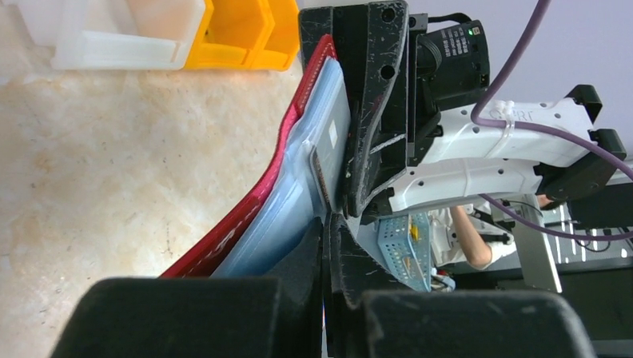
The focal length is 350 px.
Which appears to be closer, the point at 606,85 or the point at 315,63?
the point at 315,63

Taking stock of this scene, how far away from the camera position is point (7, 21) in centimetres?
24.5

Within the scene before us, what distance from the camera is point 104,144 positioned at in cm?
28.9

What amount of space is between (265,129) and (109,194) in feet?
0.88

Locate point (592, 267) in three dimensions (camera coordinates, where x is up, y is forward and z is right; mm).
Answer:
(-1011, 3798, 3164)

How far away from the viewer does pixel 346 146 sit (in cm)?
17.1

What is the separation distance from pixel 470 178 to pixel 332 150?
35.4 centimetres

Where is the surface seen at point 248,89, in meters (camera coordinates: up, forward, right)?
(0.129, 0.500, -0.098)

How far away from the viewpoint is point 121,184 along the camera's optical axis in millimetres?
295

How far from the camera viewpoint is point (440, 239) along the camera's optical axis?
1.41 meters

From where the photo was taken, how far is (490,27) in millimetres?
633

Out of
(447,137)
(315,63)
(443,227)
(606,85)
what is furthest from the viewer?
(443,227)

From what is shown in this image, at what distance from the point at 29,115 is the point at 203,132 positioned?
169 millimetres

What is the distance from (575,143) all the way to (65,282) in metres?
0.47

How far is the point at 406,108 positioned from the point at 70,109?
0.828ft

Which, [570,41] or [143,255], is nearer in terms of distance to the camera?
[143,255]

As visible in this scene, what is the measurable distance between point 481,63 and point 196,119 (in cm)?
29.5

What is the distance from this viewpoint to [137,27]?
13.44 inches

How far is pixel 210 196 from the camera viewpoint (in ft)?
1.27

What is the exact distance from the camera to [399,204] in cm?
47.3

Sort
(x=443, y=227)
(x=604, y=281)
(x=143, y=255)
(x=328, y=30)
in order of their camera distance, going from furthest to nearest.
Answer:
(x=604, y=281), (x=443, y=227), (x=143, y=255), (x=328, y=30)

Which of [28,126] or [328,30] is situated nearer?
[328,30]

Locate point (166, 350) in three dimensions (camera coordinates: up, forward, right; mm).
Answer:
(-15, 30, -13)
